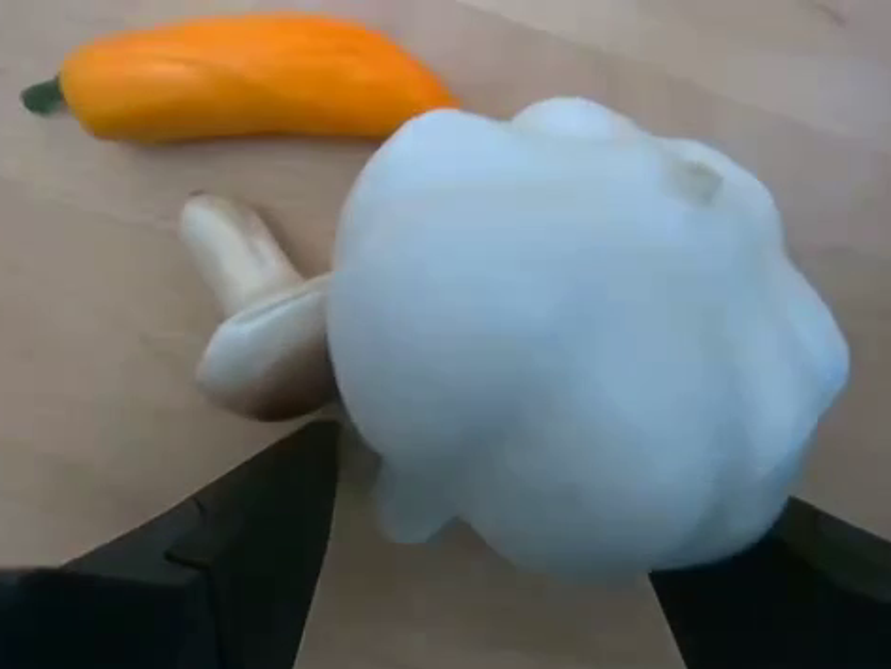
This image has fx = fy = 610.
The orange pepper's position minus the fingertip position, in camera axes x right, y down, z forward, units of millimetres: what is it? [-35, -54, -26]
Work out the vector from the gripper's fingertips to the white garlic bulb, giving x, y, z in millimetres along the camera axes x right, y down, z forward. [4, -19, -50]
